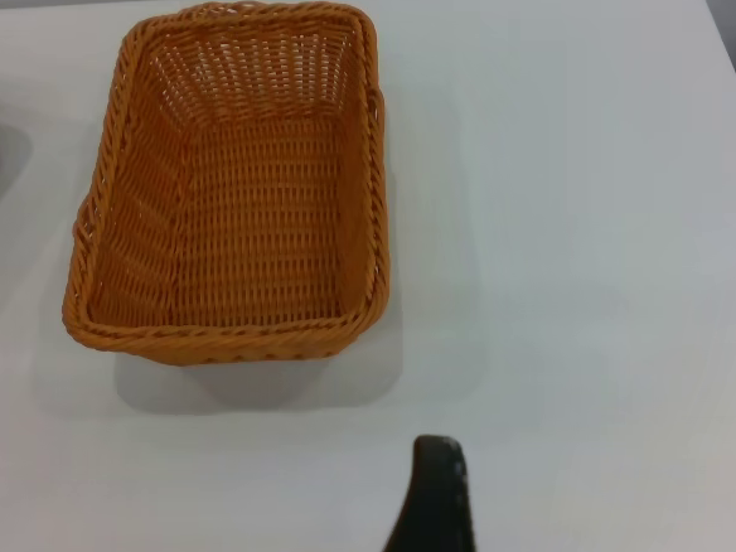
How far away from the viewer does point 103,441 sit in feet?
1.66

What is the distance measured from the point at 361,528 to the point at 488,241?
0.23 meters

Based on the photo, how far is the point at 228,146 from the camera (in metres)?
0.63

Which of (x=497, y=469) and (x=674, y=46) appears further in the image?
(x=674, y=46)

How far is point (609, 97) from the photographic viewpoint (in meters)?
0.64

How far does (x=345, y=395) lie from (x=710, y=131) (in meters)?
0.35

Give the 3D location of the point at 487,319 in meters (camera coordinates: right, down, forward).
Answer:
(0.083, 0.030, 0.536)

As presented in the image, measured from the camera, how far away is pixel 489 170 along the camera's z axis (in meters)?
0.60

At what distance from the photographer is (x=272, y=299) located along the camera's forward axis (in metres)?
0.55

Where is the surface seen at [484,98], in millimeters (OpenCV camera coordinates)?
(97, -148, 645)

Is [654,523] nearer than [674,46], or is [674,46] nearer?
[654,523]

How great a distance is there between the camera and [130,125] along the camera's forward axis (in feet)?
1.81

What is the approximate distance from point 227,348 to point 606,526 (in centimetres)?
24.7

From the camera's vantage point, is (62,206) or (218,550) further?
(62,206)

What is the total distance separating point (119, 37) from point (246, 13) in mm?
193

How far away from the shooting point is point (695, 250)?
55.4 centimetres

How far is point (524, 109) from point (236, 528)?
1.299 ft

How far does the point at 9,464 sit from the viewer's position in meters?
0.50

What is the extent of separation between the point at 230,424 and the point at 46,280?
19.0 cm

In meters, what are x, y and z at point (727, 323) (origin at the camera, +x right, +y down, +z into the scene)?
(0.240, 0.032, 0.522)

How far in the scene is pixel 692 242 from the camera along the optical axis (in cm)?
55.8
